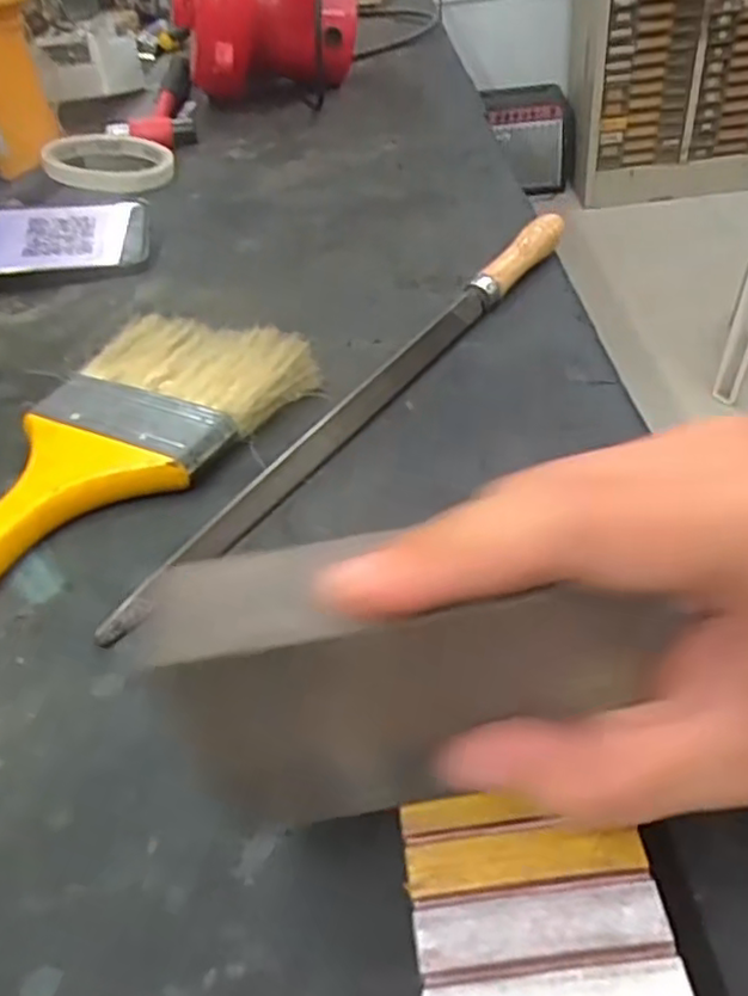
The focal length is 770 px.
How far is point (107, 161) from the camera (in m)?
0.64
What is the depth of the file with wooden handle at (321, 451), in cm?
36.4
